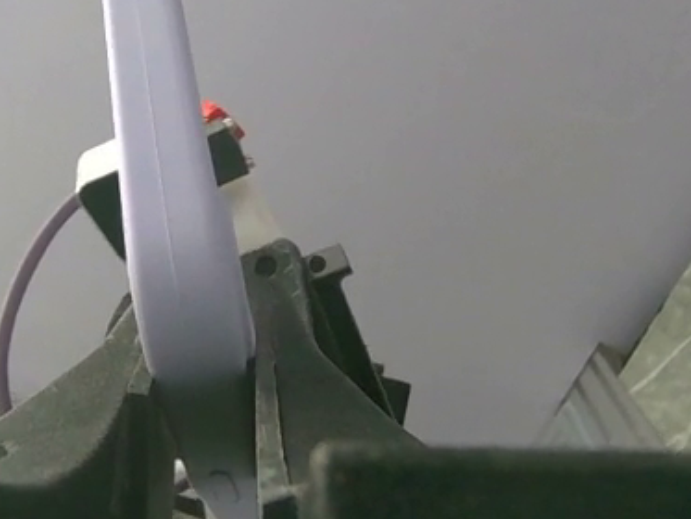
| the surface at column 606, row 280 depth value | 86.0 cm |
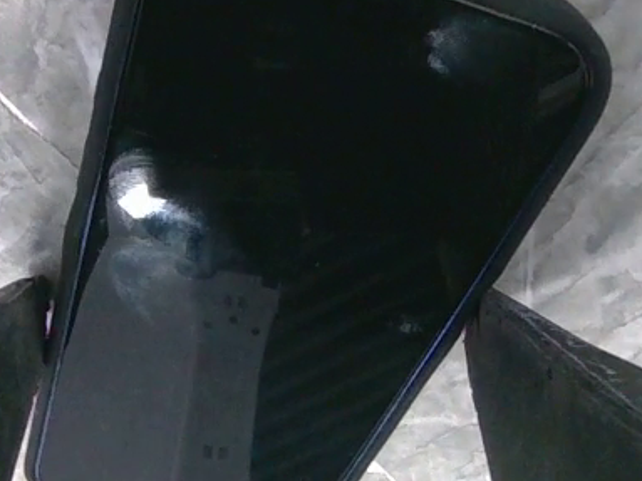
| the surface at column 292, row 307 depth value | 14.0 cm |
